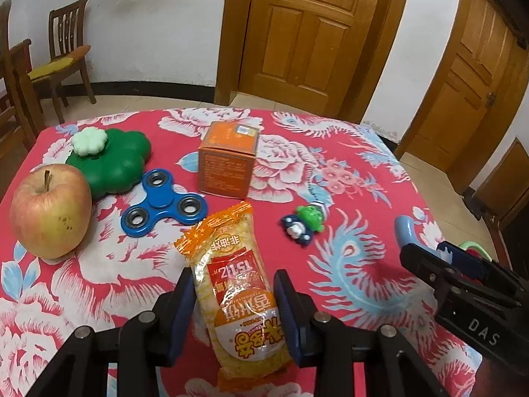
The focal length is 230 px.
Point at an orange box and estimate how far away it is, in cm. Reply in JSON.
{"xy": [229, 144], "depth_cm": 16.4}
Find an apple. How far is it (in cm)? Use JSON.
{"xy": [51, 202], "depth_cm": 10.9}
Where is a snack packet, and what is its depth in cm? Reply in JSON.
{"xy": [233, 290], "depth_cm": 10.4}
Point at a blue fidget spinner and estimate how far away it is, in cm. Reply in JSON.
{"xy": [163, 202], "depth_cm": 17.6}
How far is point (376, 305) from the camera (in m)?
0.15
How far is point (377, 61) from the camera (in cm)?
88.6
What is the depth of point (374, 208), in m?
0.21
